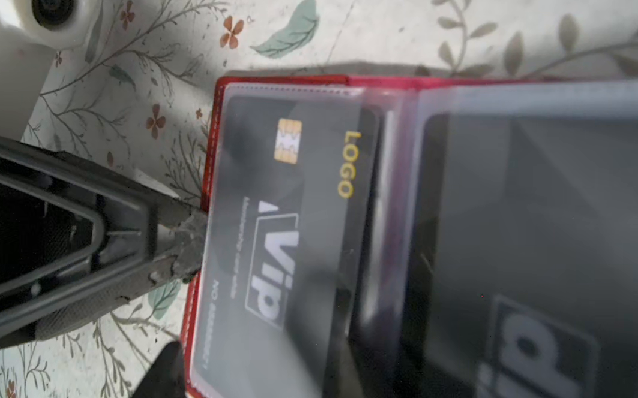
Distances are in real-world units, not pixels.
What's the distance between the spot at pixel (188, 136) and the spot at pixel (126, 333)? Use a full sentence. The estimated distance from the spot at pixel (126, 333) to the spot at pixel (188, 136) is 3.4 inches.
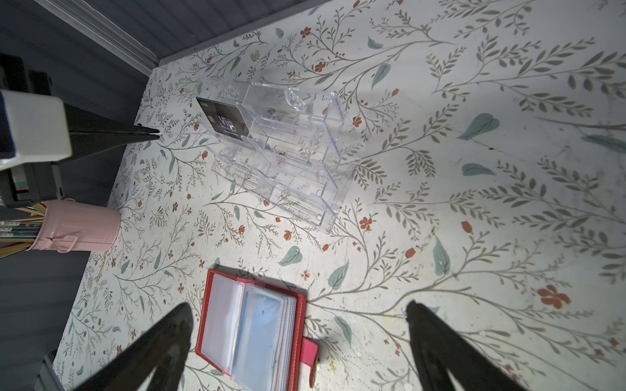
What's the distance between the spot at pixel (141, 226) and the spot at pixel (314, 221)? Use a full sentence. The estimated distance from the spot at pixel (314, 221) to the spot at pixel (141, 226) is 15.2 inches.
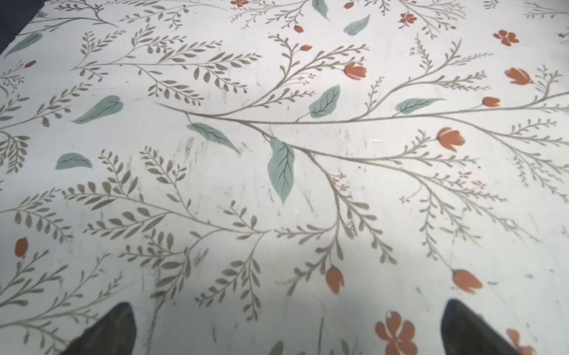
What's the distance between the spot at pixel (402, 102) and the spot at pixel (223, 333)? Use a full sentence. The estimated distance from the spot at pixel (223, 333) to the spot at pixel (402, 102) is 6.0 inches.
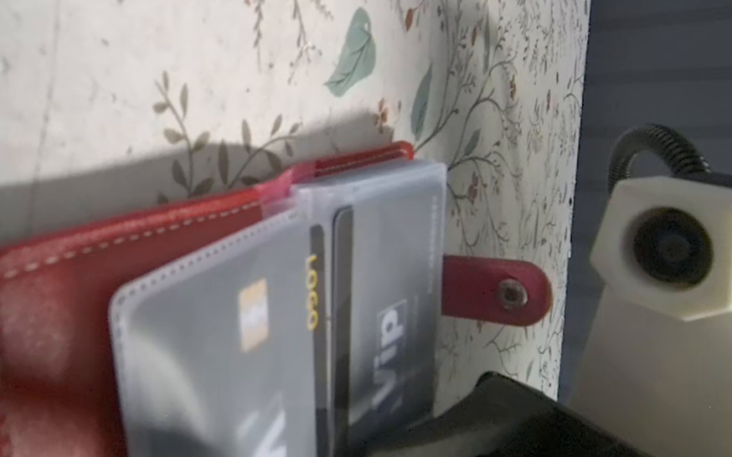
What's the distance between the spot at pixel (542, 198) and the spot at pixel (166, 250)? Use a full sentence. The estimated distance from the spot at pixel (166, 250) to the spot at pixel (542, 198) is 17.0 inches.
